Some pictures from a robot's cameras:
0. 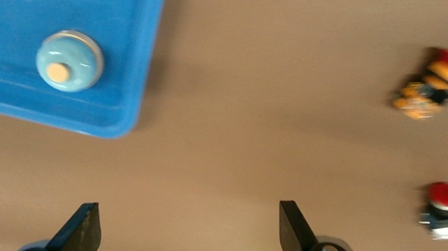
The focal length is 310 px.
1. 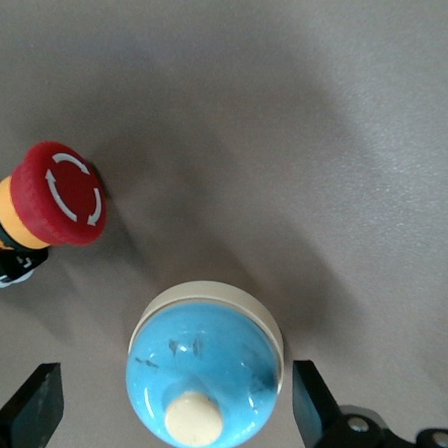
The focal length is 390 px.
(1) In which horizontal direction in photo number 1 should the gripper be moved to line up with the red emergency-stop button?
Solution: Left
